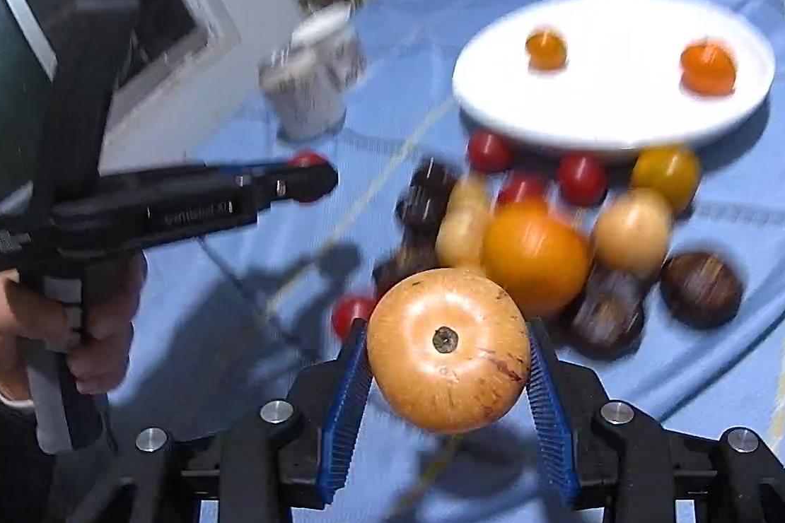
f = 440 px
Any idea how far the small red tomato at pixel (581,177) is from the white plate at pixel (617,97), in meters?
Somewhere around 0.109 m.
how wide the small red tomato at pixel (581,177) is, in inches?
I'd put it at 1.1 in.
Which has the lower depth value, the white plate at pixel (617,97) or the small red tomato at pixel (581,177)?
The nearer one is the small red tomato.
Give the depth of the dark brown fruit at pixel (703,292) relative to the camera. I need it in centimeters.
It's 16.6 cm away.
